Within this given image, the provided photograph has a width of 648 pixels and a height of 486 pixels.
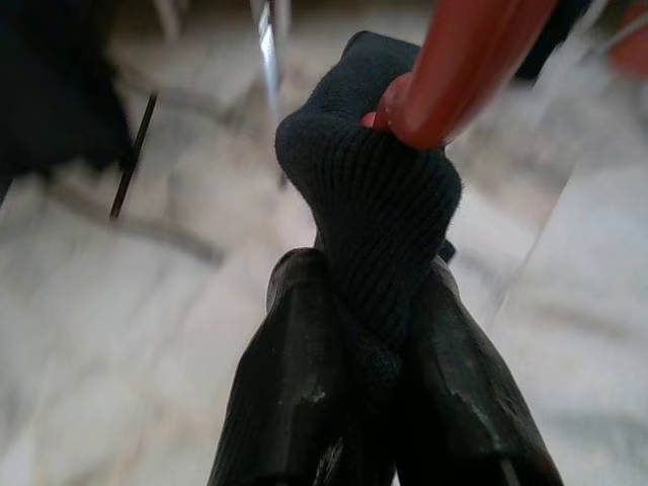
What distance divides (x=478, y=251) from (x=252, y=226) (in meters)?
0.51

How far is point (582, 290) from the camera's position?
86.0 centimetres

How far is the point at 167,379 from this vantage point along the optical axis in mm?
762

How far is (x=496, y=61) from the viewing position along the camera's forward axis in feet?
0.20

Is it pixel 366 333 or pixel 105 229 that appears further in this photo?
pixel 105 229

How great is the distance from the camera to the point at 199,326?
2.646 ft

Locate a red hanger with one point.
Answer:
(461, 61)

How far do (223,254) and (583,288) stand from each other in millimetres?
773

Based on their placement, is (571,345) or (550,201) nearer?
(571,345)

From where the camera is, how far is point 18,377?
0.77 meters

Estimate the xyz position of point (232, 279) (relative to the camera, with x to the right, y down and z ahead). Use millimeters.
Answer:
(-198, 89, 859)

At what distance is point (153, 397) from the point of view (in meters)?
0.75

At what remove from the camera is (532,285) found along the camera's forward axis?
863 mm

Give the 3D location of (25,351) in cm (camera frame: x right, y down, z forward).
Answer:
(-58.4, 22.3, 78.9)

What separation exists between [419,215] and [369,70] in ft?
0.15

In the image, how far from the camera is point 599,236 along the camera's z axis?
0.94 meters

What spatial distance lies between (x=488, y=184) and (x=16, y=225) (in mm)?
1130

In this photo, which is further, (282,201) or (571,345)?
(282,201)
